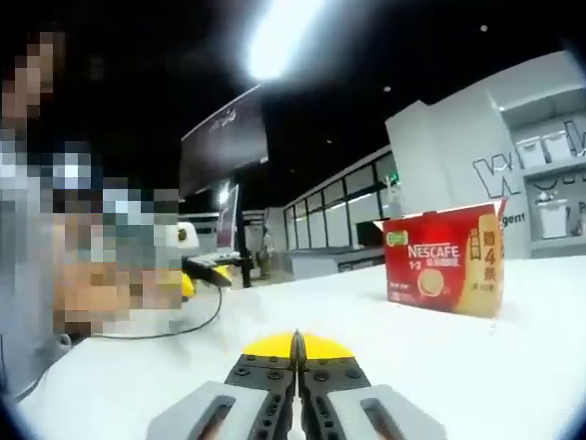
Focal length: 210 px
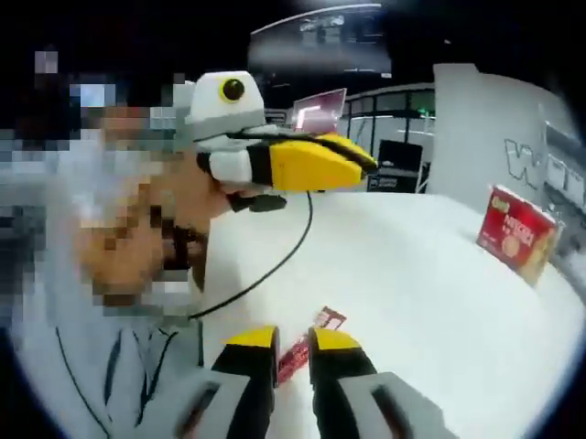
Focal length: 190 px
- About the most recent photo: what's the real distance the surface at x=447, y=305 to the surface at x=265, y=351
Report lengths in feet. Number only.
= 0.8
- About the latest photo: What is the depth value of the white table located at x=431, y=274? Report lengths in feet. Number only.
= 0.8
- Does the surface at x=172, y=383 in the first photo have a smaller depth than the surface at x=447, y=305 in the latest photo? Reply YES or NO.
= YES
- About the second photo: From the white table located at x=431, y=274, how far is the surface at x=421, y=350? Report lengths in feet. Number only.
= 0.5
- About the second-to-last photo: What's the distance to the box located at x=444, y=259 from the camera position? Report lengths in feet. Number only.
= 0.9
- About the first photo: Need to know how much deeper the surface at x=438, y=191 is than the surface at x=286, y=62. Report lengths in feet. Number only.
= 0.9
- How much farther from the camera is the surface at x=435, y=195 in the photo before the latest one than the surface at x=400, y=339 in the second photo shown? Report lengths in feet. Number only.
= 6.2
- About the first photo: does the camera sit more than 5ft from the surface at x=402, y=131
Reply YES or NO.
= YES
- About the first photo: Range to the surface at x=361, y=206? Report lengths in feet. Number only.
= 14.0
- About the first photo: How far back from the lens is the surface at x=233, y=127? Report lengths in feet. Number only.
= 2.5
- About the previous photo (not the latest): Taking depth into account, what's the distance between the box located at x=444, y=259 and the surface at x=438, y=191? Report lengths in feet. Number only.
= 7.5
